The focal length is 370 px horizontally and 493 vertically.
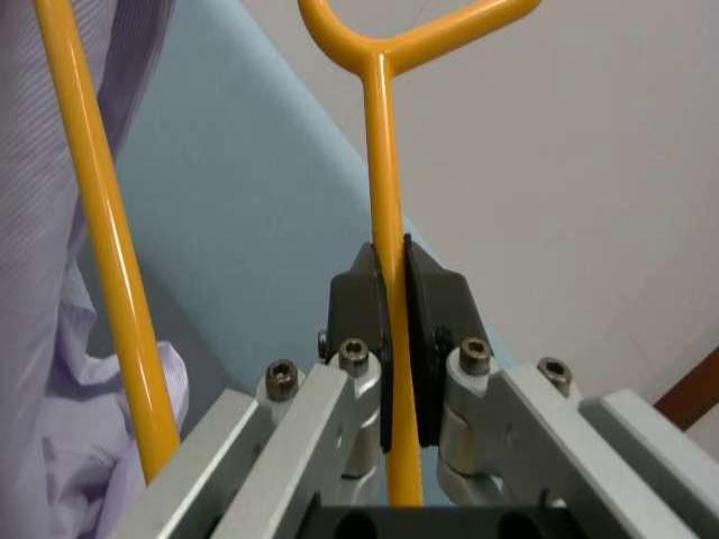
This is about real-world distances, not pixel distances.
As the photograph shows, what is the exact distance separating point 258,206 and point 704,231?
0.771 m

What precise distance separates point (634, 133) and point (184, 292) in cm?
82.6

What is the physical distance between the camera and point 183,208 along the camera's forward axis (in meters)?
0.663

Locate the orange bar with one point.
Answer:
[385, 168]

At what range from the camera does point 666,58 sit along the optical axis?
1.986 feet

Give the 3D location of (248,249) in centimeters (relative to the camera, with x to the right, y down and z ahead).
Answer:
(-19.0, -2.6, 65.4)

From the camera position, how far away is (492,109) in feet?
2.127

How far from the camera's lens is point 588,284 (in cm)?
65.5

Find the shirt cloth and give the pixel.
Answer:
[56, 448]

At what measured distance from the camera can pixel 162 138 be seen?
65.3 cm

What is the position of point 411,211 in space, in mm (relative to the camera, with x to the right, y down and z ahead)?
(106, -81, 690)

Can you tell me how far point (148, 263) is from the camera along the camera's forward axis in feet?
2.262

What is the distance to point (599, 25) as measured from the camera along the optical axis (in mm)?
612

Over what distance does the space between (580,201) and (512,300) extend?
6.83 inches

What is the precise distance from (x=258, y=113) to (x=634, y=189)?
2.149 feet

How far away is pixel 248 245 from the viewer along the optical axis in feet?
2.144
